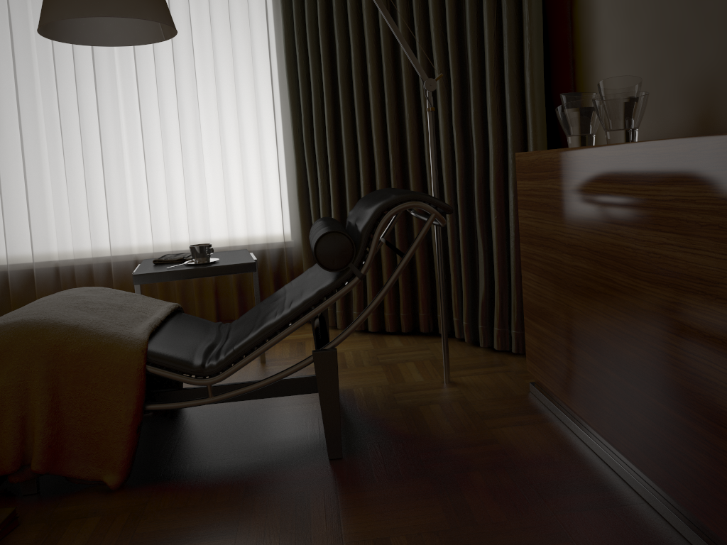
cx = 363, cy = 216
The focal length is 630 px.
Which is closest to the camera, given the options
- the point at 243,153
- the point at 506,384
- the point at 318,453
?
the point at 318,453

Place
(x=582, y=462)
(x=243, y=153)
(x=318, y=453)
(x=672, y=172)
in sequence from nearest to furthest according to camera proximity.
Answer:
(x=672, y=172), (x=582, y=462), (x=318, y=453), (x=243, y=153)

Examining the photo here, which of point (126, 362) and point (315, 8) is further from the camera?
point (315, 8)

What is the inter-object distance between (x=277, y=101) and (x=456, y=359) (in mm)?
1796

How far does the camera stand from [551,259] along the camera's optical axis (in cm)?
202

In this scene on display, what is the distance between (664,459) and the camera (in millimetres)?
1448

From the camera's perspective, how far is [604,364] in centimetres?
171

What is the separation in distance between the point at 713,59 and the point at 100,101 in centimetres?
303

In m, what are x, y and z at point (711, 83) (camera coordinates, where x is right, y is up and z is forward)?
(1.03, 0.39, 1.85)

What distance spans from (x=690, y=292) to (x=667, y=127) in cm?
96

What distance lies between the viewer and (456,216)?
3.03 meters

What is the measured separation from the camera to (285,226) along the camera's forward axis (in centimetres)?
368

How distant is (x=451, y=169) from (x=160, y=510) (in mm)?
1918

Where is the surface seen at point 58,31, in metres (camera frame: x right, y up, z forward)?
(-1.09, 0.66, 2.23)

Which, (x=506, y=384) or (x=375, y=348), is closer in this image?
(x=506, y=384)

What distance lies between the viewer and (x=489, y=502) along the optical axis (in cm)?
162

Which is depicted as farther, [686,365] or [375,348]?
[375,348]

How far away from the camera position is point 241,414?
2336 mm

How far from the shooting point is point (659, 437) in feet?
4.79

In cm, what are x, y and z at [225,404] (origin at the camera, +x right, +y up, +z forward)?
(-54, -74, 246)

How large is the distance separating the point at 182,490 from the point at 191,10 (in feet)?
8.84

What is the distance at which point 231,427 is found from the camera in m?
2.22

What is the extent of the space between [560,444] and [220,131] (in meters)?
2.51
